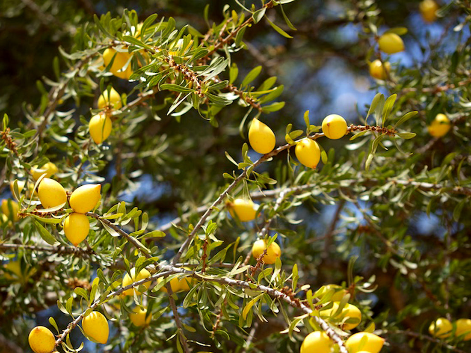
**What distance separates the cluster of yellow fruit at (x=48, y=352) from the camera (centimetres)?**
Close to 65.9 centimetres.

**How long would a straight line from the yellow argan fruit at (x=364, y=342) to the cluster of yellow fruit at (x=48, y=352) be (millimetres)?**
It comes to 271 millimetres.

